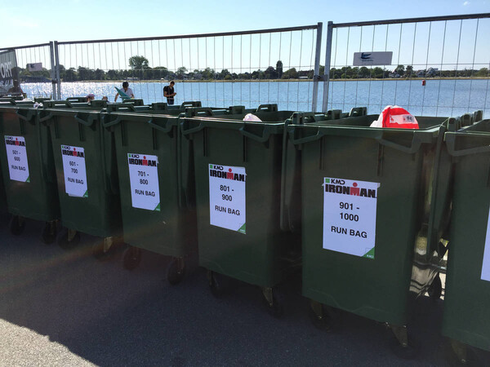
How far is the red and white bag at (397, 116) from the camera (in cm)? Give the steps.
Edges: (370, 125), (418, 126)
Physical size ~ 35.6 cm
Apparent size = sqrt((418 - 370)**2 + (126 - 125)**2) = 48 px
Focal length ~ 410 px
Depth = focal length * physical size / apparent size = 410 * 35.6 / 48 = 304.1 cm
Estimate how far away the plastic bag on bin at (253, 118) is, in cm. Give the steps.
Edges: (242, 119), (261, 121)
Physical size ~ 16.8 cm
Apparent size = sqrt((261 - 242)**2 + (121 - 119)**2) = 19 px
Depth = focal length * physical size / apparent size = 410 * 16.8 / 19 = 362.5 cm
